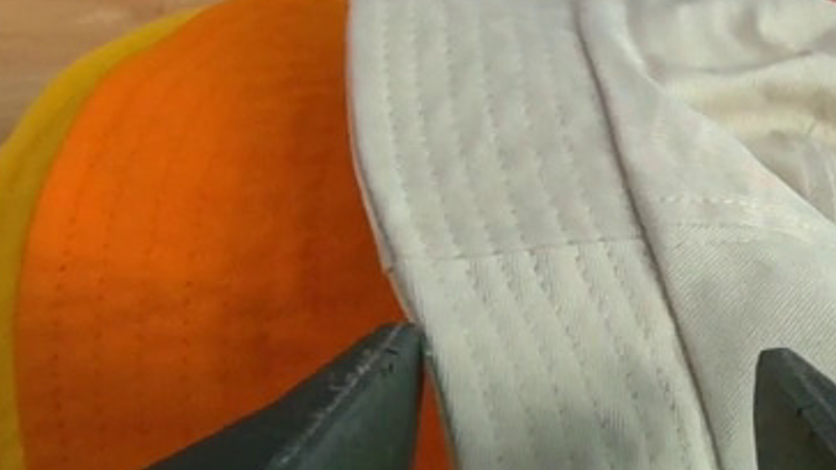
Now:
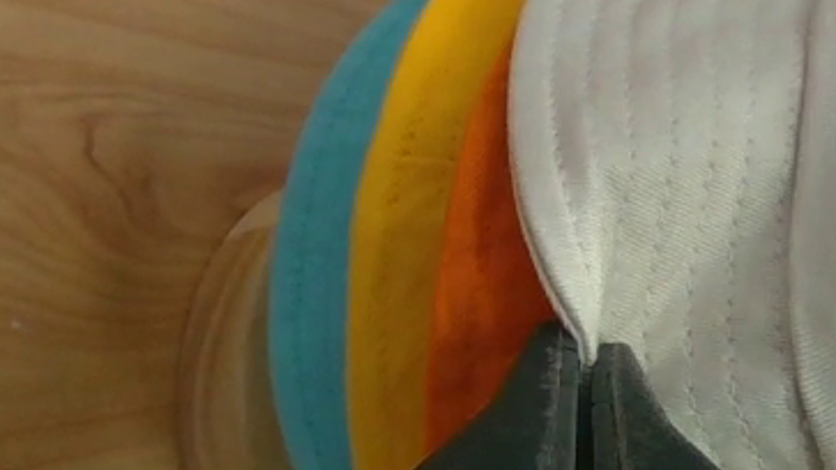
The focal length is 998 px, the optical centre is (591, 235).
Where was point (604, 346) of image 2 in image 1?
moved
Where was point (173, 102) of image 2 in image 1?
out of view
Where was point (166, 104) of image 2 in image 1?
out of view
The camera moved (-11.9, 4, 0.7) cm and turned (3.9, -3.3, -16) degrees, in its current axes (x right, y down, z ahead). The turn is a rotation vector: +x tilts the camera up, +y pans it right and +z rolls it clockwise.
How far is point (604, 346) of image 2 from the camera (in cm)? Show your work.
Same point in image 1: it moved, so can't triangulate
Estimated depth: about 13.6 cm
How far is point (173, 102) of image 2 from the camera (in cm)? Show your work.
Same point in image 1: out of view, so can't triangulate
Estimated depth: about 25.6 cm
